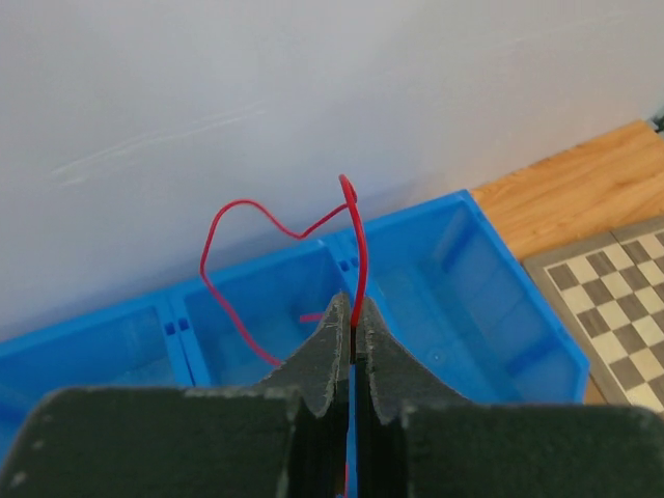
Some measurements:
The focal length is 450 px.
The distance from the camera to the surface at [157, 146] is 29.8 cm.
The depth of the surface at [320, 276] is 44.3 cm.
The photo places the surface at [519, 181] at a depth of 62.4 cm.
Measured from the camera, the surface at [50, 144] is 26.1 cm away.
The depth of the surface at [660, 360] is 47.0 cm.
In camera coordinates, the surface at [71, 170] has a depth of 28.1 cm.
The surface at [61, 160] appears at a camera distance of 27.2 cm.
